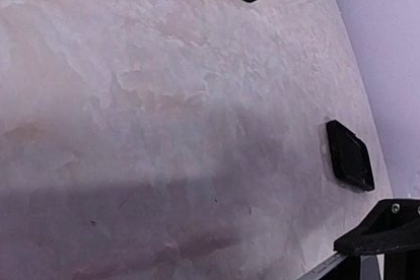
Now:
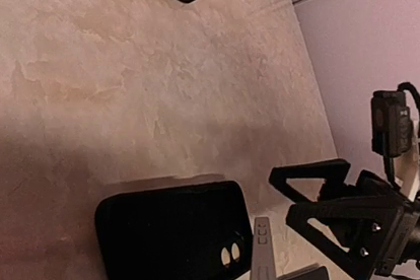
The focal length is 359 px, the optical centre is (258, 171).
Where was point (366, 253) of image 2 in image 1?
moved
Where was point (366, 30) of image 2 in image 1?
[406, 20]
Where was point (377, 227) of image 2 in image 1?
moved
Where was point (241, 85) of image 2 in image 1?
[301, 81]
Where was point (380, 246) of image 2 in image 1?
moved
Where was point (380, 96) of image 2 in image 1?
moved
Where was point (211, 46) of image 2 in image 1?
[273, 44]
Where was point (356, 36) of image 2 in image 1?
[396, 25]
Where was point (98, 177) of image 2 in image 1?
[195, 182]
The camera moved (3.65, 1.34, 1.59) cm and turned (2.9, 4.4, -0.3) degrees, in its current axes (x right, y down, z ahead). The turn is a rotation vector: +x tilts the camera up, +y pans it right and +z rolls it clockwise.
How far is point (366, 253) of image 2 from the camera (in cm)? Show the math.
Same point in image 1: it moved, so can't triangulate
Estimated depth ≈ 24.4 cm
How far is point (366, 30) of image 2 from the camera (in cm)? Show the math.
Same point in image 1: (406, 20)
Lens distortion: too large to triangulate
Estimated depth ≈ 76.0 cm
